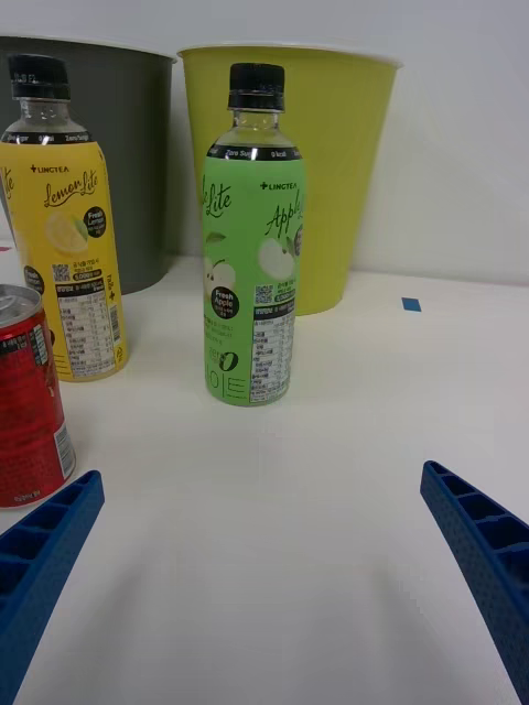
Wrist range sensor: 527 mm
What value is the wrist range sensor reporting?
527 mm

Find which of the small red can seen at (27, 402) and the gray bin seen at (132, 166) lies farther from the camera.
gray bin

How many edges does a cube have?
12 edges

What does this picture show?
It shows two bottled drinks and a red can on a white surface in front of two bins, seen from between a gripper's blue fingers.

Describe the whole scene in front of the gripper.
A green bottle and a yellow bottle, both with black caps, stand on a white surface, with part of a red can at the left edge. Behind them are a dark gray bin and a yellow-green bin against a pale wall. Two blue gripper fingers reach in from the lower left and lower right, with nothing between them.

